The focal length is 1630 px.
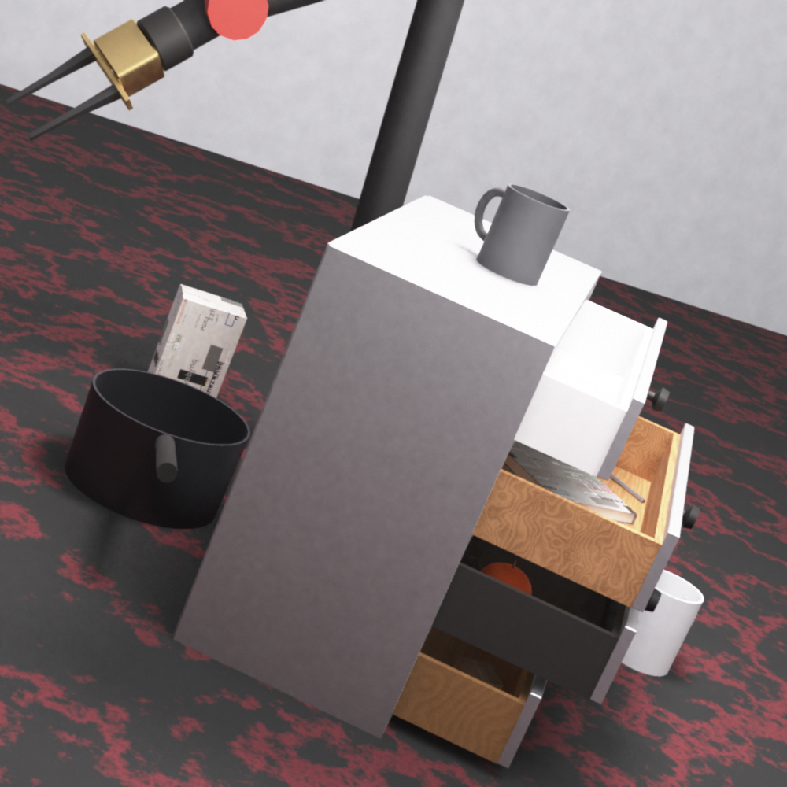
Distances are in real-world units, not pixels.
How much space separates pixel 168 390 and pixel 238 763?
0.675 metres

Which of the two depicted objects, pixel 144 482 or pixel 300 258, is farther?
pixel 300 258

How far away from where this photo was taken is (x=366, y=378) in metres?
1.579

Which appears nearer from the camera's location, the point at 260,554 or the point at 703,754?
the point at 260,554

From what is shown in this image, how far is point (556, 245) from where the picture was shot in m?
4.639

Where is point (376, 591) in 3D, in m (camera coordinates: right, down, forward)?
(-0.017, 0.197, 1.623)

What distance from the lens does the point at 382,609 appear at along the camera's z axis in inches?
64.01

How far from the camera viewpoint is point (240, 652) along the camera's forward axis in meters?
1.668

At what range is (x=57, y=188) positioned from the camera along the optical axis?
10.574 feet

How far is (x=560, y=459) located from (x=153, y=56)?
2.437ft

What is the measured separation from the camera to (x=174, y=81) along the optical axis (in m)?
4.085

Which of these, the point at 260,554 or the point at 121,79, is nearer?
the point at 260,554

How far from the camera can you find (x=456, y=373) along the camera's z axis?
1.560 meters

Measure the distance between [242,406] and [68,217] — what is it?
0.800 metres

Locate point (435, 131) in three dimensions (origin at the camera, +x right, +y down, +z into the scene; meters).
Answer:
(0.113, -0.700, 4.374)

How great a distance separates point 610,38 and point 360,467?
3.080 metres

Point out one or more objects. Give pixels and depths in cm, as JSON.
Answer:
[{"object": "pot", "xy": [131, 447], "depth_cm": 188.9}, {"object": "mug", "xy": [519, 232], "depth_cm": 173.7}]

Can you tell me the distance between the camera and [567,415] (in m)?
1.574
